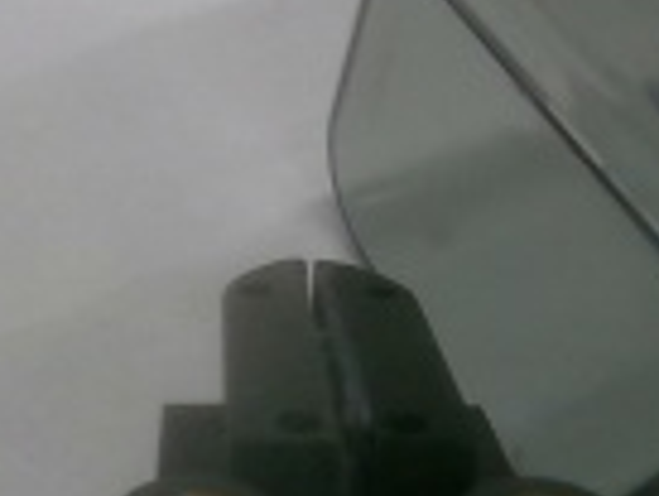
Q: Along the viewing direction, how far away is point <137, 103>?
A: 14.9 centimetres
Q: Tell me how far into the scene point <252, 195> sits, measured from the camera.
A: 14.3 centimetres
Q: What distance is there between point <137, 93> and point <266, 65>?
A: 2.1 centimetres
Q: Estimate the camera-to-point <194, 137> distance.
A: 14.7 centimetres
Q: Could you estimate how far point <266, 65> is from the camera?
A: 15.8 centimetres
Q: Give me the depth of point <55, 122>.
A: 14.3 centimetres
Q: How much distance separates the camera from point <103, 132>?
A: 14.4 centimetres
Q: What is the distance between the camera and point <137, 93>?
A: 15.0 centimetres
